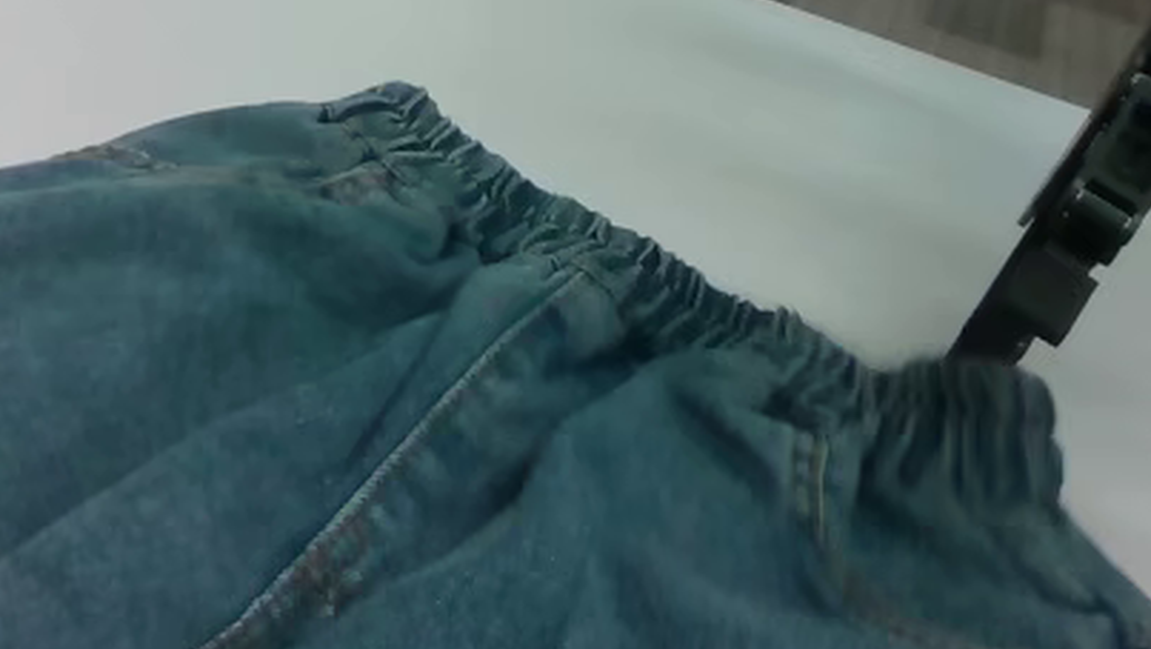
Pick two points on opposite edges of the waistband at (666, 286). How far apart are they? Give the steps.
Physical span: about 20.6 cm
Edge pixels: (363, 145), (1061, 471)
Apparent span = sqrt((1061 - 363)^2 + (471 - 145)^2) = 770 px
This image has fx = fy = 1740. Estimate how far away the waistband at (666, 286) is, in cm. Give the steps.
Depth = focal length * physical span / apparent span = 1740 * 20.6 / 770 = 46.6 cm
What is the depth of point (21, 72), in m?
0.552
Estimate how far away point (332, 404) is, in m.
0.378
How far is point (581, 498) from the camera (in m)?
0.380
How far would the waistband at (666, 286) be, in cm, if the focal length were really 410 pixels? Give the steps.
Depth = focal length * physical span / apparent span = 410 * 20.6 / 770 = 11.0 cm
